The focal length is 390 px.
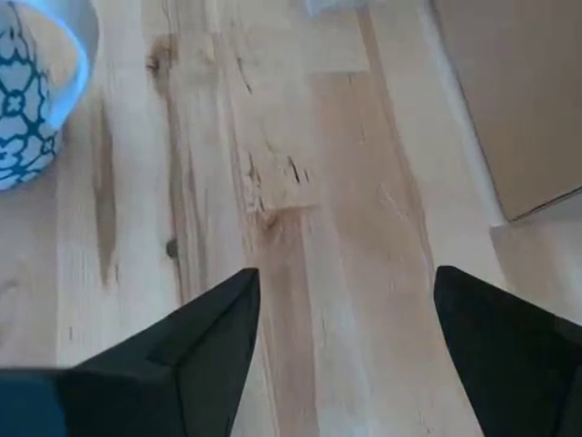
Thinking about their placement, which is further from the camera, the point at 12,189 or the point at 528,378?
the point at 12,189

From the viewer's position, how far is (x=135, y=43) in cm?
21.8

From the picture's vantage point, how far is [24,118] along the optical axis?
156mm

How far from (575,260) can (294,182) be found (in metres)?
0.154

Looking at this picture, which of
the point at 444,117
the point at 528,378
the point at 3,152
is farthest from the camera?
the point at 444,117

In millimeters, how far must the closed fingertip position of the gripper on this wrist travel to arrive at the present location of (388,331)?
74

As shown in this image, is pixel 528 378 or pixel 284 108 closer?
pixel 528 378

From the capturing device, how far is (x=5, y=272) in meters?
0.166

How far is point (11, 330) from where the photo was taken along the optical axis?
15.8 cm

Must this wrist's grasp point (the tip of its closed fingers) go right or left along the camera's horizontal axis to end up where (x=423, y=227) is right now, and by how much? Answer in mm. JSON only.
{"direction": "right", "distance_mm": 48}

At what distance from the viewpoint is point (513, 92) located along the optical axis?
191 millimetres

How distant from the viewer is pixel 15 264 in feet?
0.549

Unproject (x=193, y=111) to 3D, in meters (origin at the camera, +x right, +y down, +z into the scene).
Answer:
(-0.049, -0.054, 0.204)

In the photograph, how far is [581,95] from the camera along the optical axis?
0.511ft

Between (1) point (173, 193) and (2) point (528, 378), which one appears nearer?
(2) point (528, 378)

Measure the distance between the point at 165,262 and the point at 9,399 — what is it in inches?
5.52

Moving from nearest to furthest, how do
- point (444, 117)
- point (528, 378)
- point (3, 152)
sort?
1. point (528, 378)
2. point (3, 152)
3. point (444, 117)

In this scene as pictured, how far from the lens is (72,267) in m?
0.168

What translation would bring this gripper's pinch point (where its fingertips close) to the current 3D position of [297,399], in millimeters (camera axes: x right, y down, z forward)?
(-16, 53, 48)

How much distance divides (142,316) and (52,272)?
0.041 meters

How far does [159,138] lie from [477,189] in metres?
0.166

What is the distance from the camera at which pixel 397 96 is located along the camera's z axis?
0.734 ft

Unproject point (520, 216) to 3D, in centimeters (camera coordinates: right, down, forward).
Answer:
(11.8, -0.1, 19.5)

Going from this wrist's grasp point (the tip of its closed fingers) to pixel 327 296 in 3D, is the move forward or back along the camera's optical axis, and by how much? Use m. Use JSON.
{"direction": "forward", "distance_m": 0.065}

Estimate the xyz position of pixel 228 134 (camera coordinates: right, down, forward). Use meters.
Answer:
(-0.031, -0.042, 0.200)

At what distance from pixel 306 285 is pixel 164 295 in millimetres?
60

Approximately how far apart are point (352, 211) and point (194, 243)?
0.075 meters
